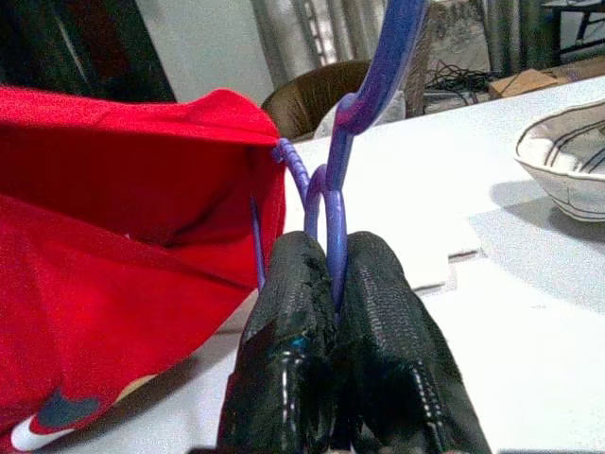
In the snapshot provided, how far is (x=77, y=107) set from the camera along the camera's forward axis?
168 mm

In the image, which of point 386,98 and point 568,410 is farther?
point 568,410

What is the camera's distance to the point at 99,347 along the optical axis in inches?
7.71

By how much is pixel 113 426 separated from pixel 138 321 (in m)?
0.064

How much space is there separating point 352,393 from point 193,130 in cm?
14.5

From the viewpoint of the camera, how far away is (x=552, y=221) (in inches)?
11.21

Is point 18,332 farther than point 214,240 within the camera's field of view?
No

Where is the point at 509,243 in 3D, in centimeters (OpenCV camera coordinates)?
(15.3, 1.5, 27.6)

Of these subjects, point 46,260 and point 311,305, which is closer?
point 311,305

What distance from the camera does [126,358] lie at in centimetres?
20.3

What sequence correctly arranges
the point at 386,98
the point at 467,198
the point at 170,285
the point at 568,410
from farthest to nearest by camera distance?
1. the point at 467,198
2. the point at 170,285
3. the point at 568,410
4. the point at 386,98

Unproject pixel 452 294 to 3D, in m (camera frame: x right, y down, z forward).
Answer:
(0.098, 0.046, 0.244)

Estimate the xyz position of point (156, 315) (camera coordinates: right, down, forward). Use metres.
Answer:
(-0.083, 0.053, 0.217)

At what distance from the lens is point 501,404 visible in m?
0.172

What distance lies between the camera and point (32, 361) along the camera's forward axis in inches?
7.30

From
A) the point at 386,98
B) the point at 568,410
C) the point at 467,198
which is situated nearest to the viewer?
the point at 386,98

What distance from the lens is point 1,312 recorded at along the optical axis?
18.4 centimetres

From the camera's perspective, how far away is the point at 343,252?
0.267ft

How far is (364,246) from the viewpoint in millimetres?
83

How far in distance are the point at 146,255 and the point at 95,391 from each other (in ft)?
0.237

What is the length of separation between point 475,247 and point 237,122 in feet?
0.660

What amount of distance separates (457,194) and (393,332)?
33.5 centimetres

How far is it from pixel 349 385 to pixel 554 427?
14.7cm
